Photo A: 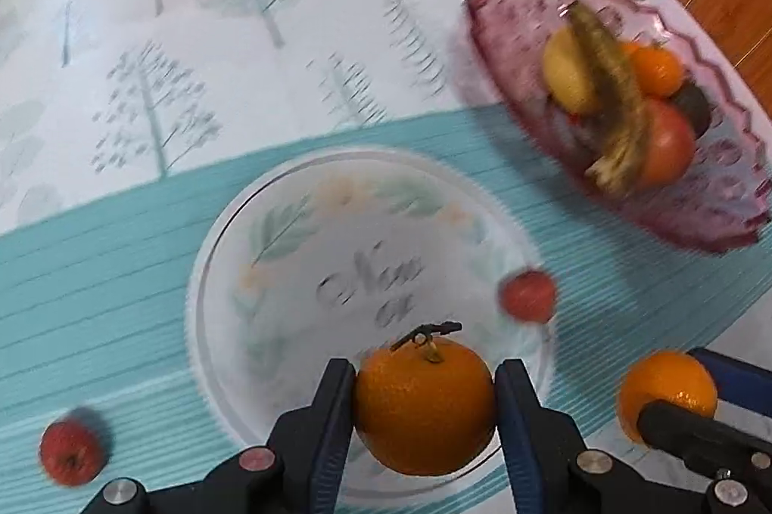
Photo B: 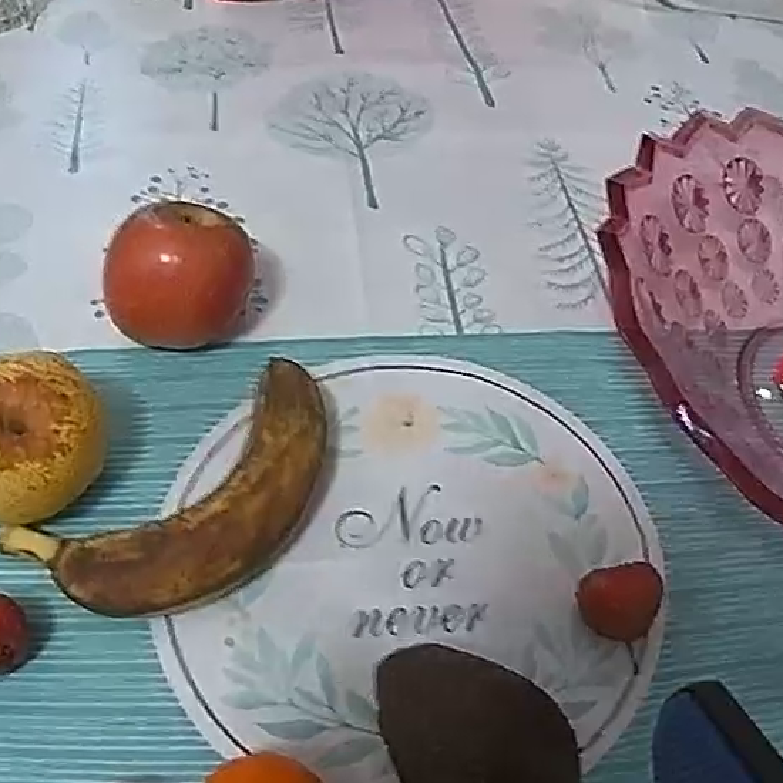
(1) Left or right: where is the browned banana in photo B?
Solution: left
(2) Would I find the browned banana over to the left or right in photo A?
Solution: right
